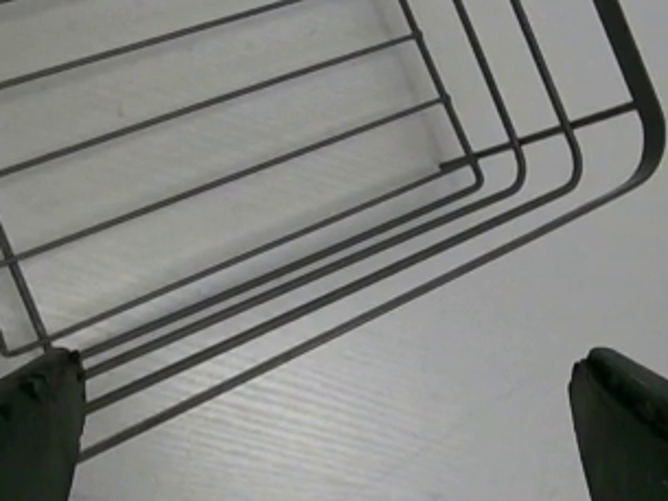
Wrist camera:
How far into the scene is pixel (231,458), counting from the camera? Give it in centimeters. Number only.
33.5
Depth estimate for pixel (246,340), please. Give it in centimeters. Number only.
34.3
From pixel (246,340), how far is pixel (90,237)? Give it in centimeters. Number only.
7.2
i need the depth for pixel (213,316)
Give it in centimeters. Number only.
33.9
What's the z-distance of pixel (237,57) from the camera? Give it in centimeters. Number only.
35.5
